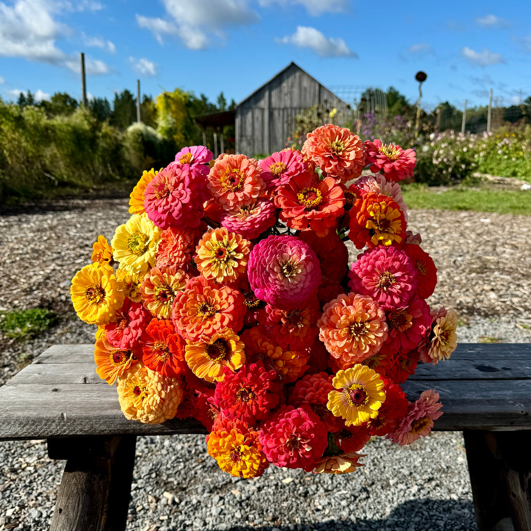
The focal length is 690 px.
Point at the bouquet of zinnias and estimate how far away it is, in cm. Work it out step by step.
Pixel: (270, 302)
Opposite edges: (79, 273), (453, 332)
Size in pixels = sqrt((453 - 79)^2 + (332 - 273)^2) = 379 px
Actual size ≈ 44.5 cm
Distance = focal length * actual size / size in pixels = 690 * 44.5 / 379 = 81.0 cm
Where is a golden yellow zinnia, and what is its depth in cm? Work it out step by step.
Pixel: (96, 294)
Opposite edges: (93, 263), (100, 324)
Size in pixels = sqrt((100 - 93)^2 + (324 - 263)^2) = 61 px
Actual size ≈ 7.5 cm
Distance = focal length * actual size / size in pixels = 690 * 7.5 / 61 = 84.8 cm
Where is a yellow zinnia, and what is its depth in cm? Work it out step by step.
Pixel: (356, 395)
Opposite edges: (344, 422), (368, 368)
Size in pixels = sqrt((368 - 344)^2 + (422 - 368)^2) = 59 px
Actual size ≈ 6.7 cm
Distance = focal length * actual size / size in pixels = 690 * 6.7 / 59 = 78.4 cm
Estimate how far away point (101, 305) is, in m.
0.84
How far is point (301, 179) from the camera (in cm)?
82.7
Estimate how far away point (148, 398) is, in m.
0.82
